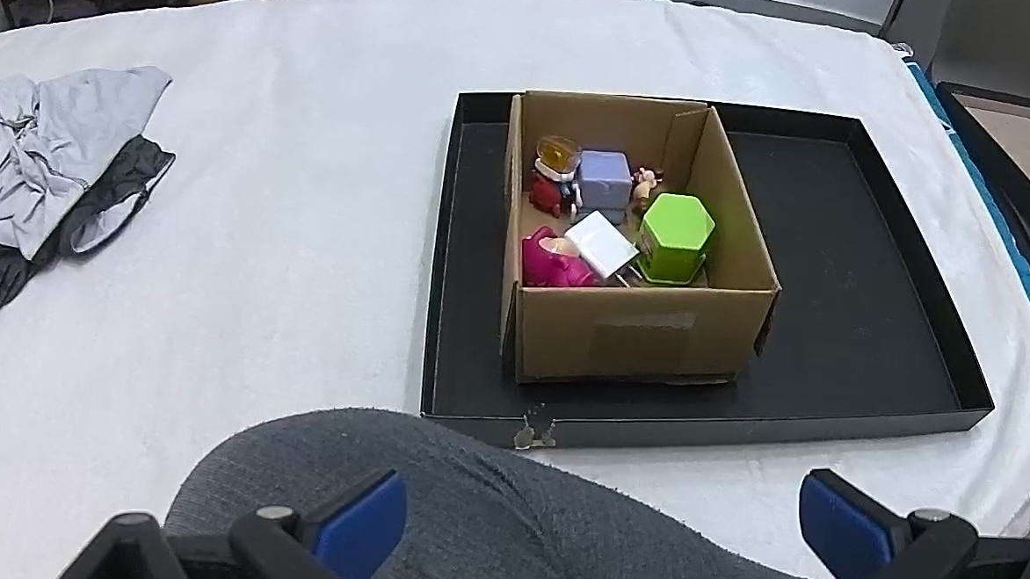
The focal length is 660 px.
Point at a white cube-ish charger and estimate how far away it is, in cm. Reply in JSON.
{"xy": [604, 245], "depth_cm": 48.4}
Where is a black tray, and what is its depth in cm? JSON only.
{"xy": [859, 412], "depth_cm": 46.8}
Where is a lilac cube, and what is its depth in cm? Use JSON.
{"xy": [605, 177], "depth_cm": 49.6}
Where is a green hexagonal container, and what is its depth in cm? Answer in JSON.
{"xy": [676, 236], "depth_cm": 46.2}
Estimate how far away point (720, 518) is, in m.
0.409
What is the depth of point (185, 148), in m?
0.562
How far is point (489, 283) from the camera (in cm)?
49.2
